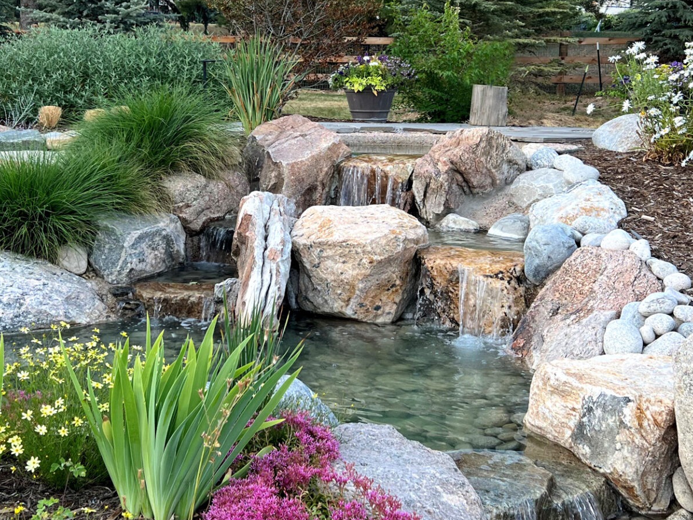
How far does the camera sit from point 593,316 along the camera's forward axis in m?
5.45

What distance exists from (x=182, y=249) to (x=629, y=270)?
142 inches

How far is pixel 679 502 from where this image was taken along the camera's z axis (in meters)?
4.02

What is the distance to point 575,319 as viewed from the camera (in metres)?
5.58

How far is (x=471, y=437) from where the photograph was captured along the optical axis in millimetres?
4576

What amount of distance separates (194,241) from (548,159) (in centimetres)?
352

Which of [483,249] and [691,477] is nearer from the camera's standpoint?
[691,477]

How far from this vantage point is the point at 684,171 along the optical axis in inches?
303

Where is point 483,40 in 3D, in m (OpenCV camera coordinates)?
(2.35, -3.81, 14.76)

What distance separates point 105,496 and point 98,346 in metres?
2.93

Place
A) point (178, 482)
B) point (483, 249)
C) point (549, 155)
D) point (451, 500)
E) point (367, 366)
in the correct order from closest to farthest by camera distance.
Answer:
point (178, 482), point (451, 500), point (367, 366), point (483, 249), point (549, 155)

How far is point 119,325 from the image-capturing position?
6.14 metres

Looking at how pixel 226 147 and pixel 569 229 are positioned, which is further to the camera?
pixel 226 147

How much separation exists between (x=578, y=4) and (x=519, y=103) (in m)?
3.66

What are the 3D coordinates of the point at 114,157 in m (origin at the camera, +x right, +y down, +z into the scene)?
(-1.96, -0.86, 7.08)

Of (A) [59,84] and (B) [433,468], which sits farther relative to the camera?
(A) [59,84]

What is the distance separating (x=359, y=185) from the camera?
8507 millimetres

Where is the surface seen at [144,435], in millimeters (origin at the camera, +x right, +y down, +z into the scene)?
(-574, 493, 2454)

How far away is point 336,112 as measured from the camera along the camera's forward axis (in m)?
13.7

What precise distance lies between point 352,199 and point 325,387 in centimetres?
362

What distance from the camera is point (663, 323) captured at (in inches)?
202

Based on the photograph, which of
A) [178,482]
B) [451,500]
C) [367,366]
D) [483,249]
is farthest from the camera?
[483,249]

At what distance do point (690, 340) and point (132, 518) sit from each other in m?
2.48
